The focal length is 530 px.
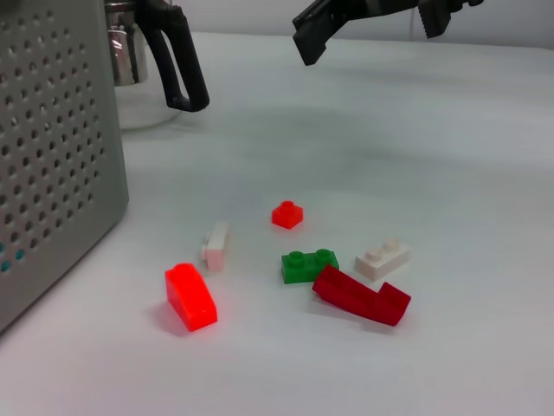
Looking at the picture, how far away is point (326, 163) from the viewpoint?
442mm

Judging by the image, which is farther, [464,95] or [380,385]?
[464,95]

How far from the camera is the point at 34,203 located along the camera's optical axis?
0.879 ft

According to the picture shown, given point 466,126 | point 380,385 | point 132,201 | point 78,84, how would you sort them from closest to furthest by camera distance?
point 380,385
point 78,84
point 132,201
point 466,126

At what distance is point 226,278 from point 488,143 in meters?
0.292

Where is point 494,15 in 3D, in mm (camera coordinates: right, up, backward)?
(319, 281, -761)

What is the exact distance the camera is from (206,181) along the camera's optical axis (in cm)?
41.7

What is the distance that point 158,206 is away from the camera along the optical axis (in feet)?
1.260

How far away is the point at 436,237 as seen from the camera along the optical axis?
343 millimetres

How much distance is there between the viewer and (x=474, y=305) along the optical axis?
28.4cm

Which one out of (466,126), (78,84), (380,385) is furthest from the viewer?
(466,126)

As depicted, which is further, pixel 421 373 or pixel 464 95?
pixel 464 95

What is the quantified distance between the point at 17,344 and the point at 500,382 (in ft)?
0.758

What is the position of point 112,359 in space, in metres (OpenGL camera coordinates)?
(-0.077, -0.071, -0.256)

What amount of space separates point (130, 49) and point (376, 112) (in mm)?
249

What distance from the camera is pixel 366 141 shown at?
18.92 inches

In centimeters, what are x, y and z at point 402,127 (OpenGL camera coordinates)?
(12.6, 8.1, -50.8)

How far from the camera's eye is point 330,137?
490 mm

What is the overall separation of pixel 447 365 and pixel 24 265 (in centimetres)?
21.2

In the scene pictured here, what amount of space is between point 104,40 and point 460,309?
0.250 meters

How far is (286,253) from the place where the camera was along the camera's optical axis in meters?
0.330

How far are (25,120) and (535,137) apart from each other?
424mm

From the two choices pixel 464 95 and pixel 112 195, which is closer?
pixel 112 195
